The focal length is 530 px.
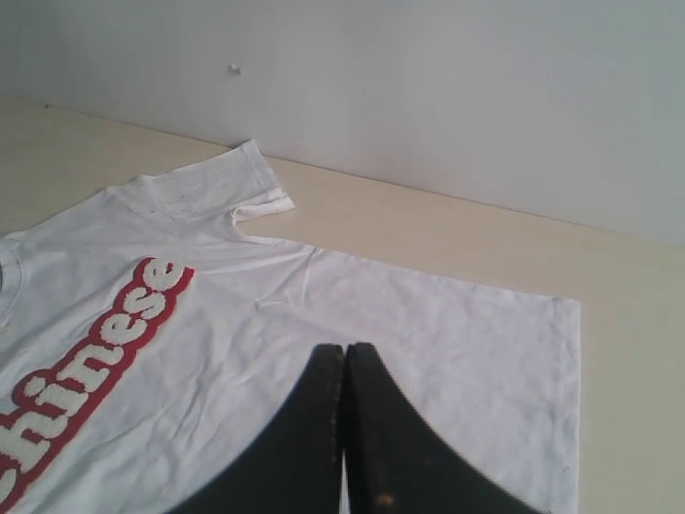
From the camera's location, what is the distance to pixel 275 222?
64.5cm

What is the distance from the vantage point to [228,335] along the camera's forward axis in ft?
1.71

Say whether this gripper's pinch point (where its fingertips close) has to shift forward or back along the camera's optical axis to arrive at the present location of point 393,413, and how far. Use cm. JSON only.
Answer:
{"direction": "back", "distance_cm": 3.4}

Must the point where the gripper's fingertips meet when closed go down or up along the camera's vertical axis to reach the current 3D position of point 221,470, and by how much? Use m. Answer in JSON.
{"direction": "down", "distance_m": 0.154}

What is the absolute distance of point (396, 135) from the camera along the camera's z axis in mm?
634

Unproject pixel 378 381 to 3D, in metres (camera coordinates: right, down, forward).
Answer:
(0.007, 0.027, 0.097)

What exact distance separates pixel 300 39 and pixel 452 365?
15.15 inches

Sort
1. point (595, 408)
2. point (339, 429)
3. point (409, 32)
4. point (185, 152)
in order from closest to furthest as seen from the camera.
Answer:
point (339, 429) < point (595, 408) < point (409, 32) < point (185, 152)

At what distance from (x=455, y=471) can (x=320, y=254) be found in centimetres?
53.3

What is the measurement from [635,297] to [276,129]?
46.8 centimetres

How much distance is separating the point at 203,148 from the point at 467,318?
0.46 meters

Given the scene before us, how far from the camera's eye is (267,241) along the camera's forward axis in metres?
0.62

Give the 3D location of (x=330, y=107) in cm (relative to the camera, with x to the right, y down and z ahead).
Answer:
(-1.3, -15.7, 64.6)

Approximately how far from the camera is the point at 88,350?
515mm

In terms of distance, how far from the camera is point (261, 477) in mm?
68

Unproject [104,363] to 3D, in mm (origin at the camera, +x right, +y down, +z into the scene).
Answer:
(-224, 121, 504)

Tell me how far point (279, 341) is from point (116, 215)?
0.967ft

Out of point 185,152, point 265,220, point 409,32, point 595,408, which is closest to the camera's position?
point 595,408

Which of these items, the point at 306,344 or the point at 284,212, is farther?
the point at 284,212

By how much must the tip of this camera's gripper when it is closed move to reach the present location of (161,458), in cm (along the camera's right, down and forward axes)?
(-14.8, 14.8, 31.5)

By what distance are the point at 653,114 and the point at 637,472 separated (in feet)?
1.02

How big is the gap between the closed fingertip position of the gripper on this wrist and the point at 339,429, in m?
0.03

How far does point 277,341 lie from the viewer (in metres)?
0.51

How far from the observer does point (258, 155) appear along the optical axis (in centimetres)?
73.9

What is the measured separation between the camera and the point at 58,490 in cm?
41.9

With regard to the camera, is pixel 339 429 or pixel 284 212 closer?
pixel 339 429

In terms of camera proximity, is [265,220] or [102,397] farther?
[265,220]
